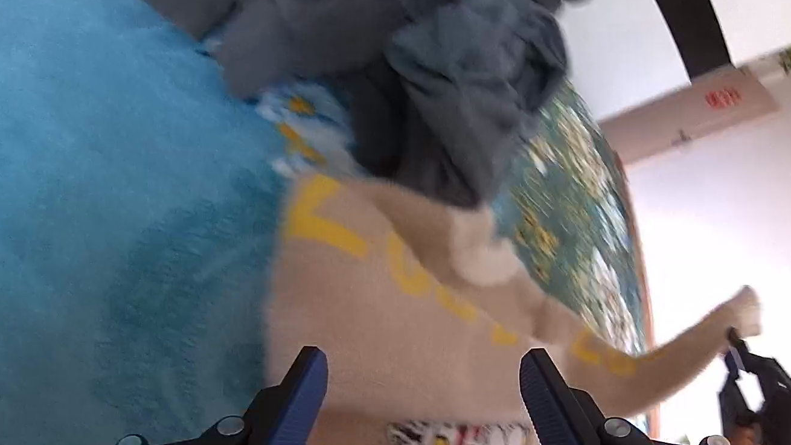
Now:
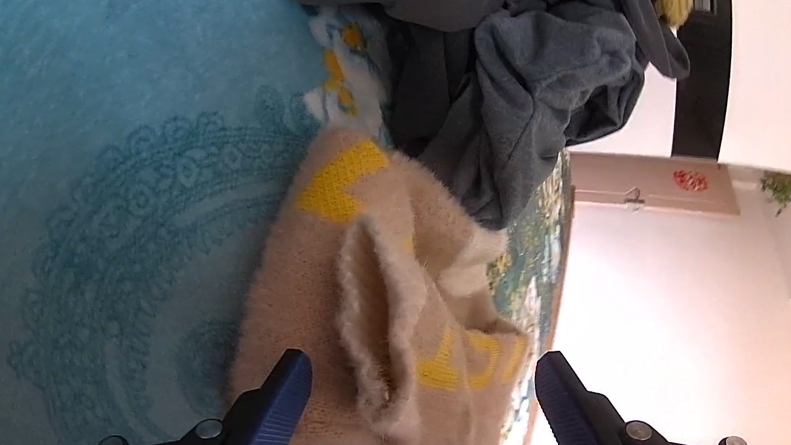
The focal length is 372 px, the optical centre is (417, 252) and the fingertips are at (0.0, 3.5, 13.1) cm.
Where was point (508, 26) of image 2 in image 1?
[402, 37]
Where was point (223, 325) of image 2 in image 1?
[251, 346]
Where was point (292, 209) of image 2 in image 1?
[281, 244]
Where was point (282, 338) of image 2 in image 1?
[298, 340]
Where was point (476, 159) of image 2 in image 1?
[436, 156]
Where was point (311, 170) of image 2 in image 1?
[288, 213]
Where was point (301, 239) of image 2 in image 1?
[294, 262]
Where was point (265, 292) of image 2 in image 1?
[271, 310]
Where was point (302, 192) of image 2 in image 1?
[285, 230]
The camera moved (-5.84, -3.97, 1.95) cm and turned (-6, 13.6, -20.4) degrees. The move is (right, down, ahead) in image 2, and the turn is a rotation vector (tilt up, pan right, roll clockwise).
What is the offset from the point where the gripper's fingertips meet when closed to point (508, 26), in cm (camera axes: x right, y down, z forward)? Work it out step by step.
In image 1: (402, 37)
Lens distortion: large, but it mostly cancels out here
Corrected for the turn = (402, 37) rotated by (6, -13.6, 20.4) degrees = (400, -28)
Shift in x = 400 - 508 = -108 px
Pixels from centre = 400 - 417 = -17 px
Depth = (focal length * move right - pixels from centre * move ahead) / shift = (372 * (-5.84) - (-17) * 1.95) / (-108) = (-2172.48 - (-33.15)) / (-108) = -2139.33 / (-108) = 19.8 cm
Right of the camera ≈ 5.7 cm
Down from the camera ≈ -14.3 cm
Offset = (right, down, depth) - fingertips = (5.7, -14.3, 19.8) - (0.0, 3.5, 13.1) = (5.7, -17.8, 6.7) cm
Between the fingers? no
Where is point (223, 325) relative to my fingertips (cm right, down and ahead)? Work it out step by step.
In image 1: (251, 346)
Lens distortion: large, but it mostly cancels out here
Corrected for the turn = (251, 346) rotated by (6, -13.6, 20.4) degrees = (115, 228)
Shift in x = 115 - 223 = -108 px
Pixels from centre = 115 - 417 = -302 px
Depth = (focal length * move right - pixels from centre * move ahead) / shift = (372 * (-5.84) - (-302) * 1.95) / (-108) = (-2172.48 - (-588.9)) / (-108) = -1583.58 / (-108) = 14.7 cm
Right of the camera ≈ -8.7 cm
Down from the camera ≈ 3.2 cm
Offset = (right, down, depth) - fingertips = (-8.7, 3.2, 14.7) - (0.0, 3.5, 13.1) = (-8.7, -0.3, 1.6) cm
Between the fingers? no
